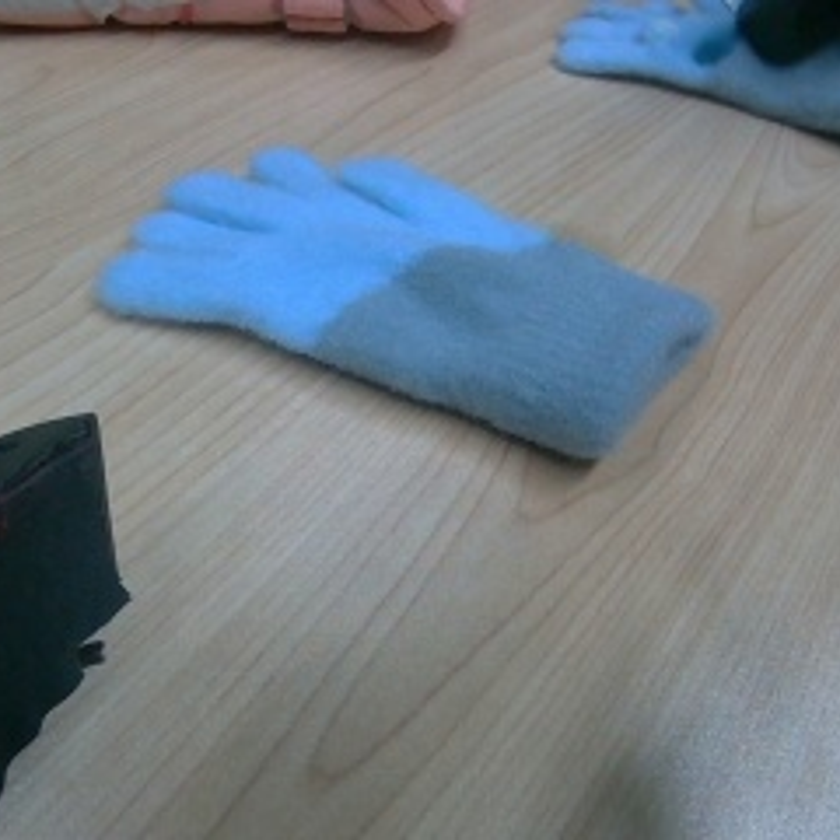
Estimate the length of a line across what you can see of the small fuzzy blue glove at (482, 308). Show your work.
Physical size ≈ 13.2 cm
Endpoints: (165, 208), (679, 370)
Apparent size = √((679 - 165)² + (370 - 208)²) = 539 px
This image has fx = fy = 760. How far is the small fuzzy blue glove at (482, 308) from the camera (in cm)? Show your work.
Distance = focal length × physical size / apparent size = 760 × 13.2 / 539 = 18.6 cm
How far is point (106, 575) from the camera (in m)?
0.080
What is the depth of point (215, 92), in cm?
25.2
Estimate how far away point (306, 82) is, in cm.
26.1
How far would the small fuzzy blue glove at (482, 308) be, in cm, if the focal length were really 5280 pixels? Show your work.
Distance = focal length × physical size / apparent size = 5280 × 13.2 / 539 = 129.3 cm
